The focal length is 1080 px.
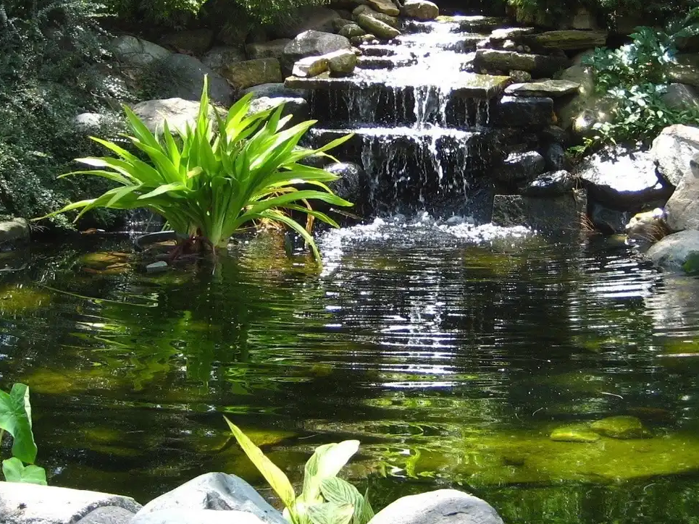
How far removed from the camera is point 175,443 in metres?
3.50

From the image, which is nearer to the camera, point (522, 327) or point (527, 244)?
point (522, 327)

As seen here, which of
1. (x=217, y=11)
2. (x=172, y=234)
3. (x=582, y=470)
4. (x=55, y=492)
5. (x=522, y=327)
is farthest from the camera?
(x=217, y=11)

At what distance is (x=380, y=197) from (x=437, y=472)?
5660mm

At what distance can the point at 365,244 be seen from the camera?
24.4 ft

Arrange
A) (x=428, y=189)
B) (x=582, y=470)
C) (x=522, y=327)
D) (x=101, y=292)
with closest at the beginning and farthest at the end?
(x=582, y=470)
(x=522, y=327)
(x=101, y=292)
(x=428, y=189)

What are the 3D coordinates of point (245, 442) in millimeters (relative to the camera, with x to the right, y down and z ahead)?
(-244, 428, 2617)

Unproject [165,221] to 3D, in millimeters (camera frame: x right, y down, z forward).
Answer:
(-1258, -286, 7471)

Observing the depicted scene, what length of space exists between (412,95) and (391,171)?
1.00 metres

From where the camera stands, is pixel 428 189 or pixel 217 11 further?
pixel 217 11

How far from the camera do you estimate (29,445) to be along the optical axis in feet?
9.92

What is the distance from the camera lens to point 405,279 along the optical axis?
6148mm

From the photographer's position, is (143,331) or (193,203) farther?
(193,203)

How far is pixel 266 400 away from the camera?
3.89 meters

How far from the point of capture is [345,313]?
523cm

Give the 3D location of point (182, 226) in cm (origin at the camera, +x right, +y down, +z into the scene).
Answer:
(-102, -23, 670)

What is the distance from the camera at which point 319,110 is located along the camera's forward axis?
31.6ft

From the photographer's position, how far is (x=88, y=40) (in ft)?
30.0

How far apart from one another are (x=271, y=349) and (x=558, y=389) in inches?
49.2

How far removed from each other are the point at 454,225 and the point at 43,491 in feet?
19.6

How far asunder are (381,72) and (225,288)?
15.1 ft

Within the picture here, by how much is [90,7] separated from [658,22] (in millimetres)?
5191

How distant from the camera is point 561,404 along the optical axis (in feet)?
12.5
